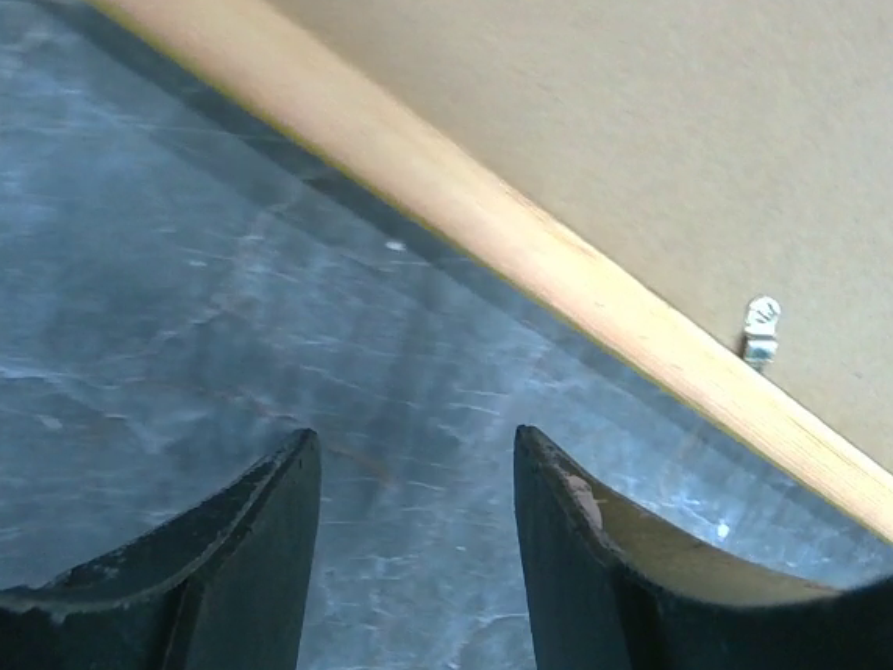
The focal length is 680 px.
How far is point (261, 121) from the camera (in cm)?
12.8
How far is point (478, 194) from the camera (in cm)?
12.5
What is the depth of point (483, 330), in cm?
15.5
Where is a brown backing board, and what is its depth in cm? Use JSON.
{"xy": [790, 136], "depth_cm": 14.9}
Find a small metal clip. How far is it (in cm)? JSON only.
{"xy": [764, 308], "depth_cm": 16.2}
